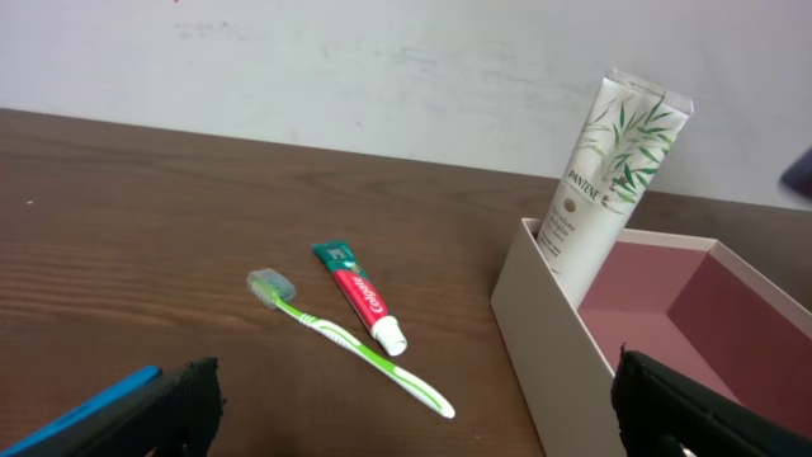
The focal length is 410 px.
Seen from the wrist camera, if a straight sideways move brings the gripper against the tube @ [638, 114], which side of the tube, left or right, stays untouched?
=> right
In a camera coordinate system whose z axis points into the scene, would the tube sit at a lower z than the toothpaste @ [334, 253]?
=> yes
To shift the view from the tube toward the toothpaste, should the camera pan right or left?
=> left
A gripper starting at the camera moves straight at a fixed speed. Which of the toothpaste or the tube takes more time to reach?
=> the toothpaste
